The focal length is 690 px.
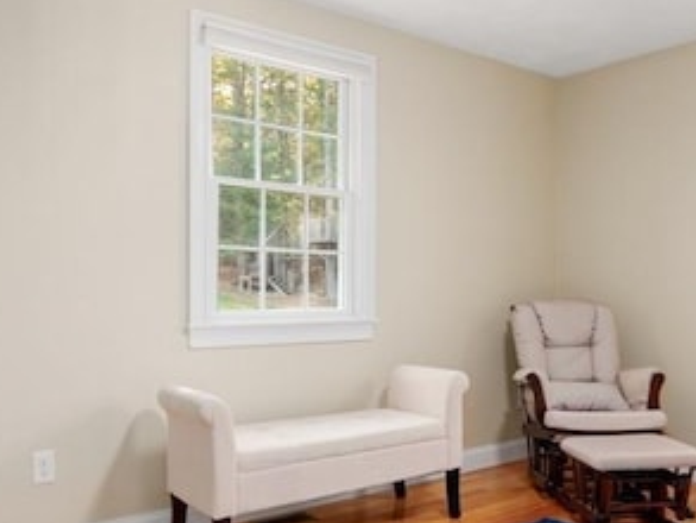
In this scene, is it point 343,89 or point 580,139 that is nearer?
point 343,89

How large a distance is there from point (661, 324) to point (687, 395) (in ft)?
1.51

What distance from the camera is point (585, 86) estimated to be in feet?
15.5

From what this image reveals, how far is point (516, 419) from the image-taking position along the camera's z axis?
4517 mm

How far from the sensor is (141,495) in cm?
307

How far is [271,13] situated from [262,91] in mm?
381

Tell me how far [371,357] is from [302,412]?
54 centimetres

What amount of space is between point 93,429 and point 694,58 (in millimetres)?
3863

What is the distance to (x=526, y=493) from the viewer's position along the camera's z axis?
3721 mm

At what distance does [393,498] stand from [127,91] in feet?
7.95

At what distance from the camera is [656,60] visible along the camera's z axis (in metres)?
4.31

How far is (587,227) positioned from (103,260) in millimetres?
3152

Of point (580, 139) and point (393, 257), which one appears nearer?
point (393, 257)

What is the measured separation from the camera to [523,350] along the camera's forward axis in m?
4.05

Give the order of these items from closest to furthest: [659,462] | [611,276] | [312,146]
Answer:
[659,462]
[312,146]
[611,276]

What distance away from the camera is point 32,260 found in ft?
9.44

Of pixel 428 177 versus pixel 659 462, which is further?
pixel 428 177

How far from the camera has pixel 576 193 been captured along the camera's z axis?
4.76m

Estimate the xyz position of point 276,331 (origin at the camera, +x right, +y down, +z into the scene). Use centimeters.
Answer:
(-35, 36, 350)

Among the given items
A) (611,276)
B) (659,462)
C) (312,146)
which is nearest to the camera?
(659,462)

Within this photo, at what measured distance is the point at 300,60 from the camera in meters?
3.68

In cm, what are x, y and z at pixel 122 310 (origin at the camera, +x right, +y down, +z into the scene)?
(-98, 22, 307)

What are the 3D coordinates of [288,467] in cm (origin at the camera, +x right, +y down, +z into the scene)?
(-24, 84, 278)
